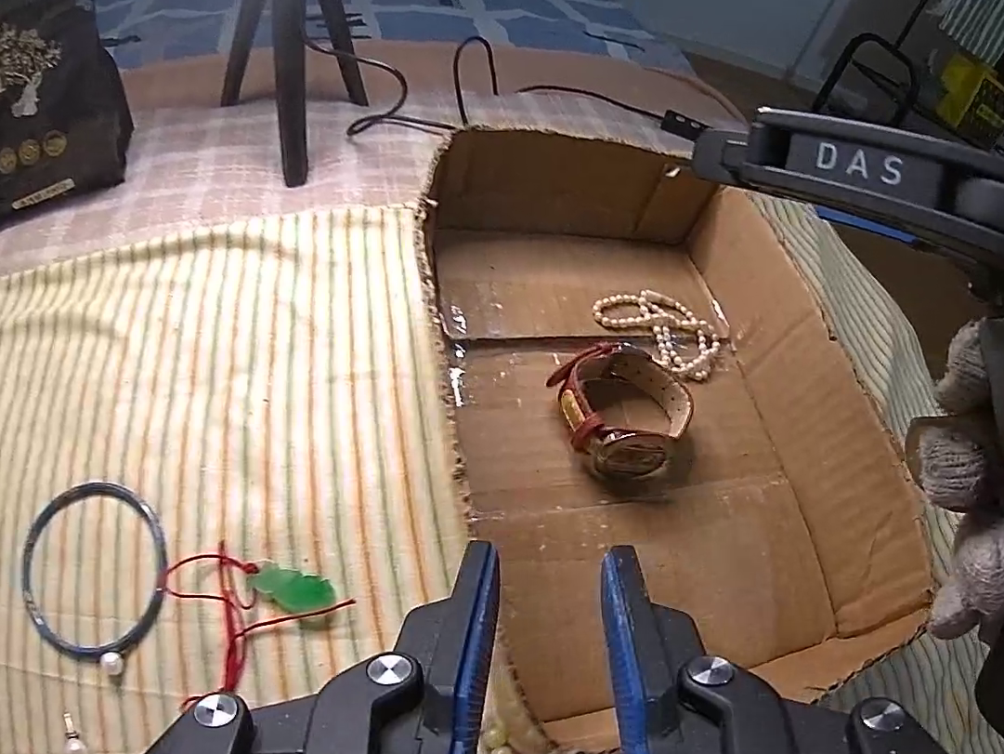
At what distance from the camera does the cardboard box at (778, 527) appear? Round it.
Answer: 24 centimetres.
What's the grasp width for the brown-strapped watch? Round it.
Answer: 6 centimetres.
